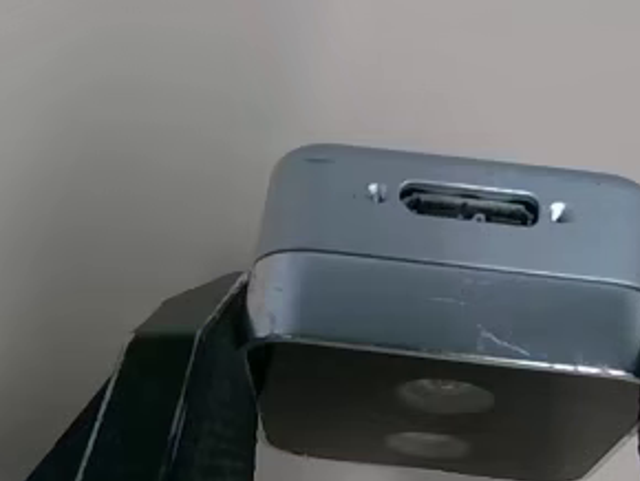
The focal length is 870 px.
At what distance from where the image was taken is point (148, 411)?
2.65 inches

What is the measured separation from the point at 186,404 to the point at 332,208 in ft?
0.08

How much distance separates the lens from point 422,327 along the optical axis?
0.262ft

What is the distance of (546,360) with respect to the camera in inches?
3.07

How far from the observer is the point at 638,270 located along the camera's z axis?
0.264 feet

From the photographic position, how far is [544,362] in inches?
3.07

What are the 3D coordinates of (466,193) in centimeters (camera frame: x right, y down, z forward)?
(1.5, -0.5, 8.6)

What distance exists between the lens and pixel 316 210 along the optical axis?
0.08 meters

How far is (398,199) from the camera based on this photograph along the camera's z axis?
85 mm

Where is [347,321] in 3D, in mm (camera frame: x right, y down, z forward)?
(3, 7, 80)

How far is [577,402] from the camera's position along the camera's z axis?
84mm

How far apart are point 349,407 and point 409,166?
0.085ft

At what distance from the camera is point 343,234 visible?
0.08 metres

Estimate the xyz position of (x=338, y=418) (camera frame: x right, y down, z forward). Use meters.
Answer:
(0.002, 0.019, 0.094)
